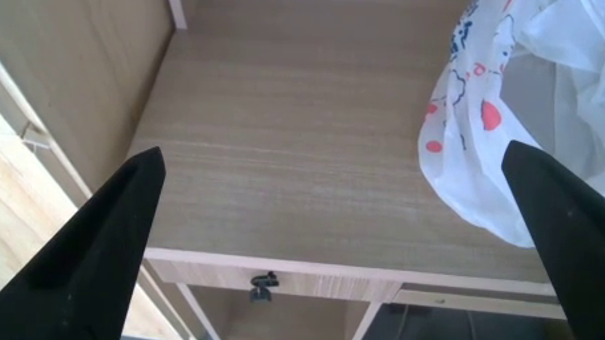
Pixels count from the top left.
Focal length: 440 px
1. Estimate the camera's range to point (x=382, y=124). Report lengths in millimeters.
510 mm
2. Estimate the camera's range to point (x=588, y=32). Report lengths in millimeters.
518 mm
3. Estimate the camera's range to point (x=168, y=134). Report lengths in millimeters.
488 mm
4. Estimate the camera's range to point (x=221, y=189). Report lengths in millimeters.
452 mm
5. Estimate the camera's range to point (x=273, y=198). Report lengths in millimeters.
447 mm
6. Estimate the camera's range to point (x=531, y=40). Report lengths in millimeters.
544 mm
